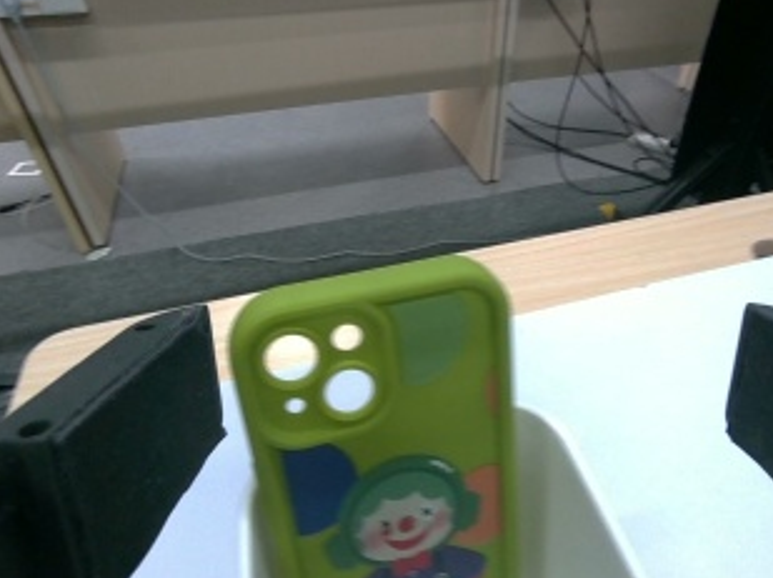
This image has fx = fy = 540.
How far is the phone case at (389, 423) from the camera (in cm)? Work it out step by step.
Physical span ≈ 7.5 cm
Opposite edges: (248, 428), (511, 419)
Span in pixels = sqrt((511 - 248)^2 + (428 - 419)^2) = 263 px
Depth = focal length * physical span / span in pixels = 540 * 7.5 / 263 = 15.4 cm
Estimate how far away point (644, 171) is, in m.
1.830
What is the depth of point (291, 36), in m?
1.352
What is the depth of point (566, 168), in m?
1.857
